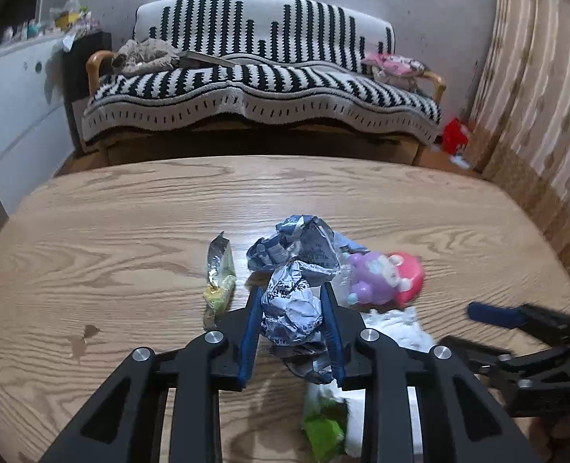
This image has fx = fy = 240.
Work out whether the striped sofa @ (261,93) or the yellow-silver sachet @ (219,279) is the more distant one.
The striped sofa.

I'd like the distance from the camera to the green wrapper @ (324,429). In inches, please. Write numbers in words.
Four inches.

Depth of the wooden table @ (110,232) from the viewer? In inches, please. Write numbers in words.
Nine inches.

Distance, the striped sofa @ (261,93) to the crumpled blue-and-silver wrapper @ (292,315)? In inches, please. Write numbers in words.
Thirty-four inches.

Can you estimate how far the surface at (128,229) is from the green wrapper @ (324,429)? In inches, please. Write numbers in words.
Eleven inches.

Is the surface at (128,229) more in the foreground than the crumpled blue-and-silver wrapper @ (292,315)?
No.

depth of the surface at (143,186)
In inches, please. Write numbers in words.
Twelve inches.

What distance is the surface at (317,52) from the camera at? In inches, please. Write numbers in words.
Forty-four inches.

